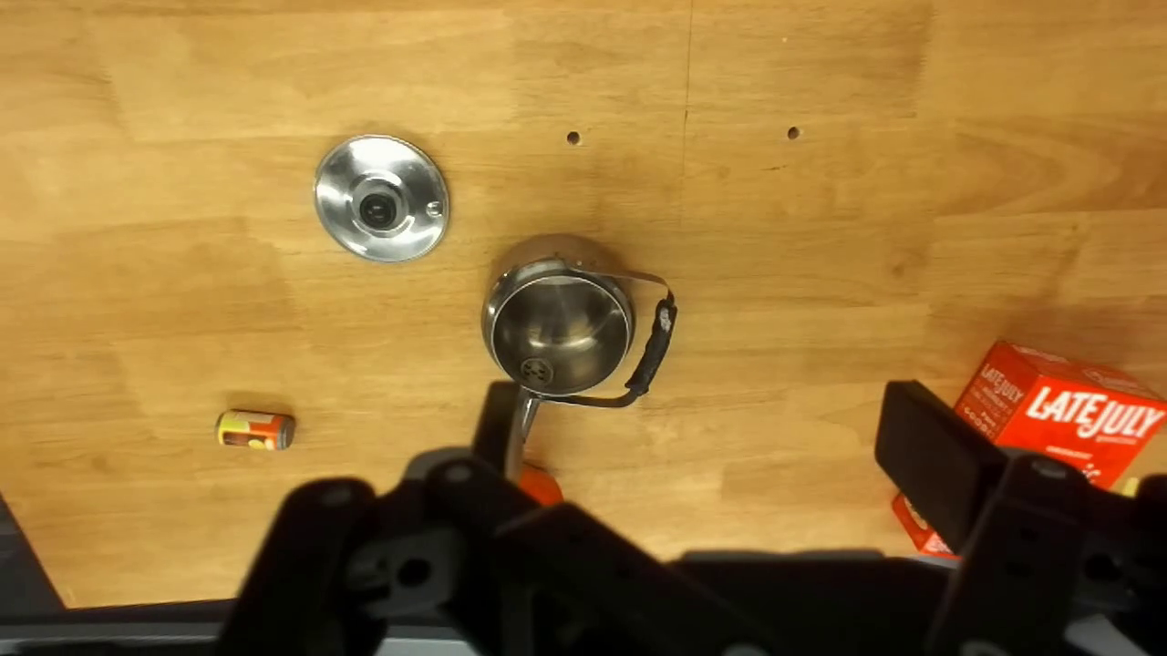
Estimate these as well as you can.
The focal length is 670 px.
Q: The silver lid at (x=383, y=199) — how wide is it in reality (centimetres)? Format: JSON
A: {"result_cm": 9.3}
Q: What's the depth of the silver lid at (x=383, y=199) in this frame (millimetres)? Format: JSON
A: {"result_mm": 464}
